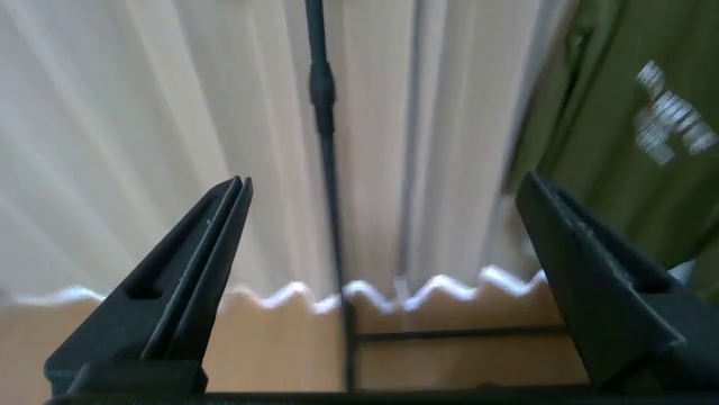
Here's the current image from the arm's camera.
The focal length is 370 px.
What is the depth value of the surface at (481, 248)? [inches] Leave out the unit.
Answer: 39.3
depth of the surface at (53, 322)
[inches] Leave out the unit.
Answer: 49.4
Checking: how far is the surface at (60, 43) from my camera right now? [inches] Leave out the unit.
Answer: 25.0
What's the camera depth reading for the surface at (256, 222)? [inches] Leave out the unit.
Answer: 37.2
Estimate the extra distance from the camera to the surface at (619, 134) compared with the surface at (695, 248). [inches] Leave out the unit.
Answer: 3.5
From the viewpoint of this shot, is the surface at (495, 141) under 18 inches away? Write 1 for yes and 0 for no.
Answer: 0
What's the length of the vector from the surface at (53, 322) to the surface at (481, 248)? [inches] Leave out the unit.
Answer: 56.6
Between the surface at (695, 248) and the surface at (256, 222), what's the distance? [inches] Leave out the unit.
Answer: 33.1
